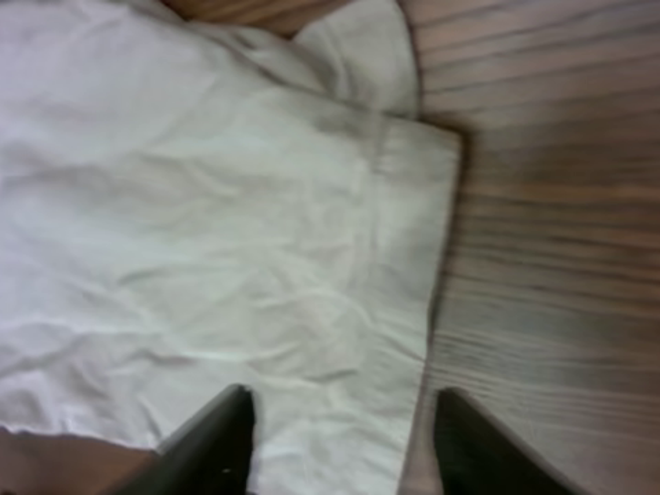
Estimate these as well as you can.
Seen from the camera, the shorts at x=154, y=206 lies at a depth of 22.1cm.
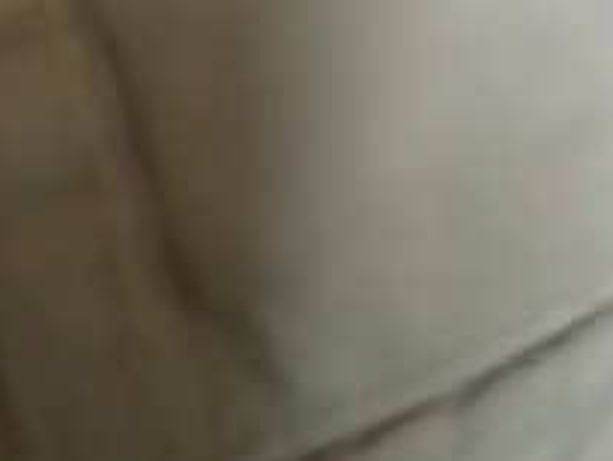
Seen from the camera, the spot at pixel x=309, y=306 lies at a depth of 8.3cm.
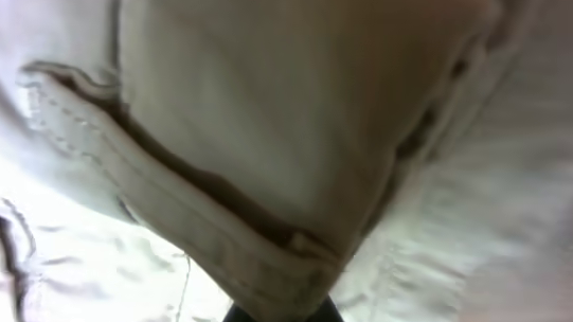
Seen from the camera, the spot at pixel x=454, y=200 lies at a depth of 10.8cm.
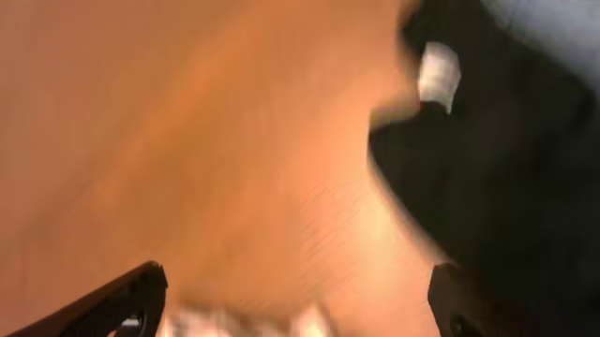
Seen from the camera, the spot at pixel x=138, y=208 lies at a depth of 48.6cm.
